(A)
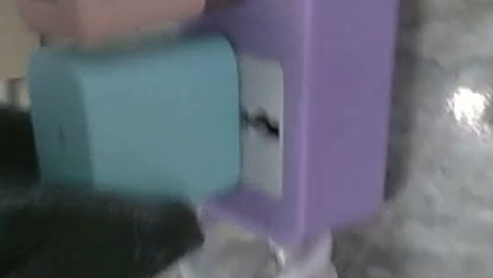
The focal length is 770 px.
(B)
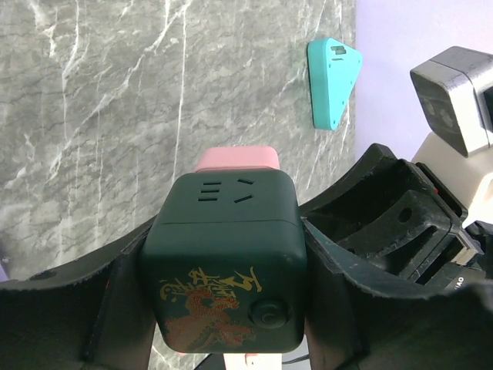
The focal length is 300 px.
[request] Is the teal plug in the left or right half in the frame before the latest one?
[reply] left
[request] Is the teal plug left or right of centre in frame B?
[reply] right
